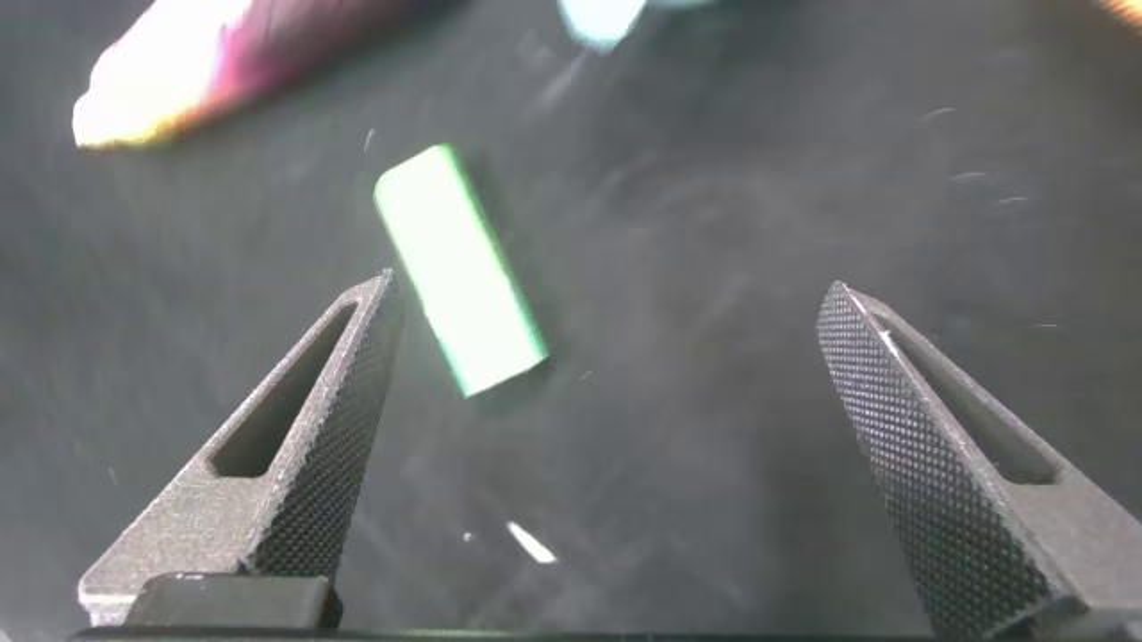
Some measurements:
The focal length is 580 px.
How far should the jaws open to grab the green gum pack at 461,270? Roughly is fine. Say it as you would aloud. three centimetres
how long is the thing, the green gum pack at 461,270
Roughly is fine. Say it as you would aloud. eight centimetres
